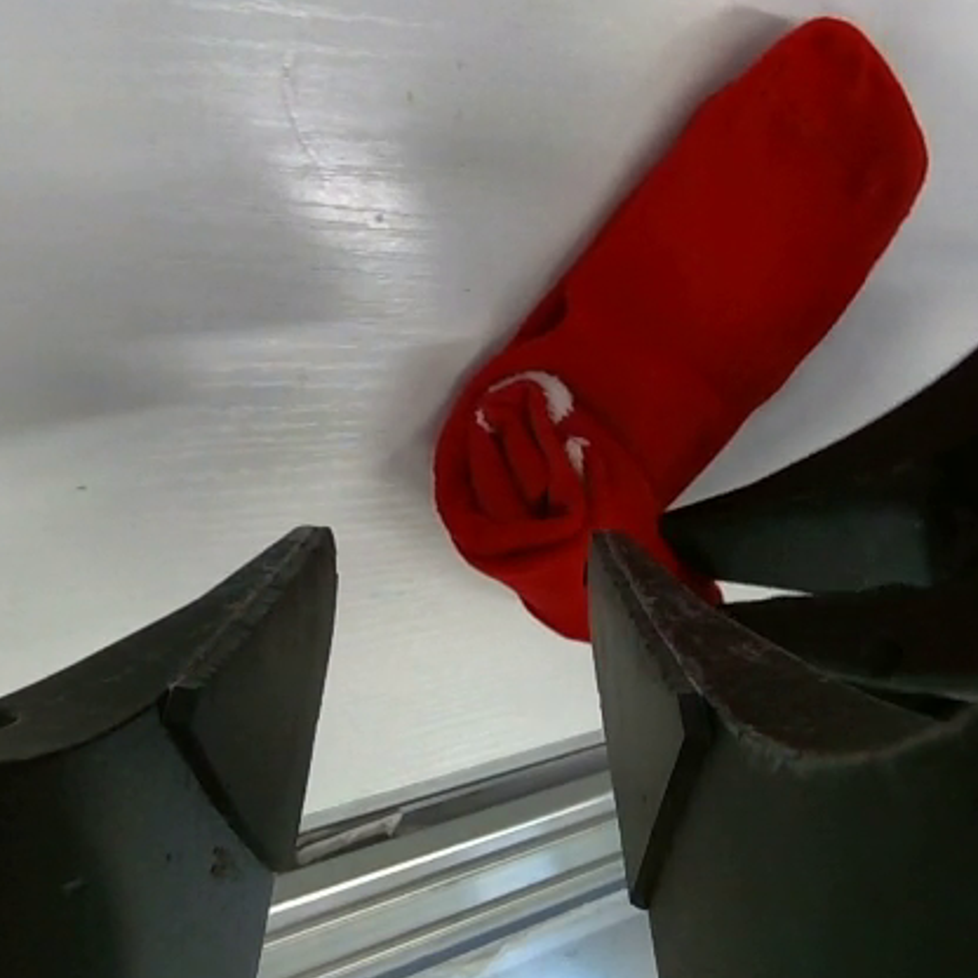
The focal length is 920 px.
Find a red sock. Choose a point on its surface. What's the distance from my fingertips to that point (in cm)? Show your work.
Where the fingertips would meet: at (459, 544), depth ≈ 14.9 cm
Red sock: at (732, 259), depth ≈ 19.9 cm
Forward = object depth − fingertip depth = 19.9 − 14.9 = 5.0 cm
Right of the fingertips ≈ 5.7 cm
Down from the fingertips ≈ -5.6 cm
Straight-line distance = √(forward² + right² + down²) = √(5.0² + 5.7² + (-5.6)²) = 9.4 cm
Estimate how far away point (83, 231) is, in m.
0.144
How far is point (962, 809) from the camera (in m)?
0.038
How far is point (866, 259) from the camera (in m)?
0.216
